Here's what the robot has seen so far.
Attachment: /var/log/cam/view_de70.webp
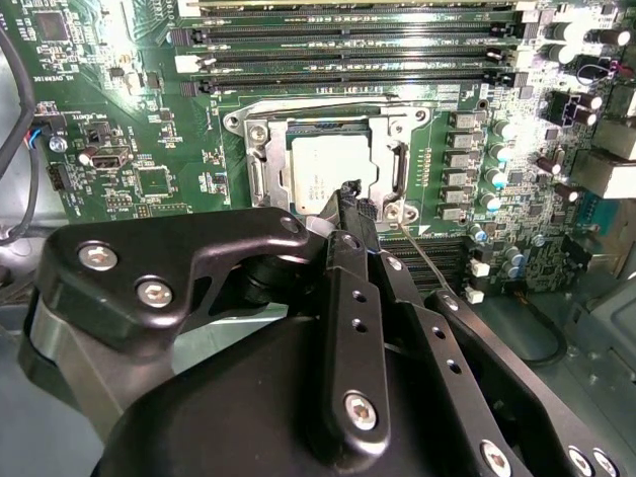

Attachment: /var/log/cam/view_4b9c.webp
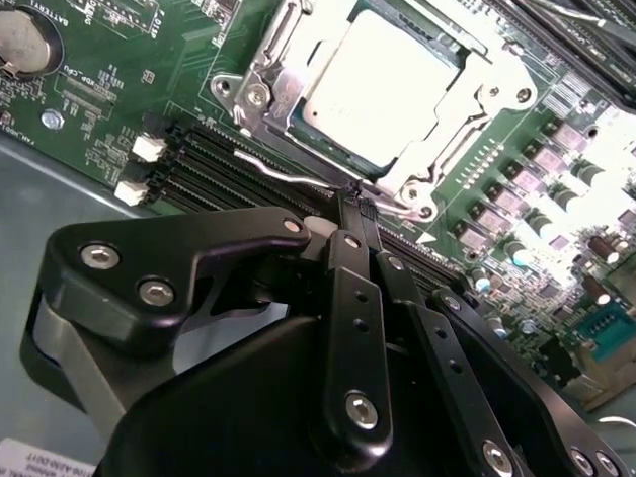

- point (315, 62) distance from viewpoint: 13.5 cm
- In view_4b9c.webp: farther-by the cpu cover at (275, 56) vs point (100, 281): 6.8 cm
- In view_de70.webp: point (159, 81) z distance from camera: 18.7 cm
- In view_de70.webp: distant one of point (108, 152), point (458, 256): point (458, 256)
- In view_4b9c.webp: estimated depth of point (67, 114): 15.4 cm
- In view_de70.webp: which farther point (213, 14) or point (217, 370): point (213, 14)
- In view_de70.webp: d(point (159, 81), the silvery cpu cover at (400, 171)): 12.7 cm
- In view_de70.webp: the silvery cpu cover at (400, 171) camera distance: 21.3 cm
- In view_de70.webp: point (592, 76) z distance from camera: 18.8 cm
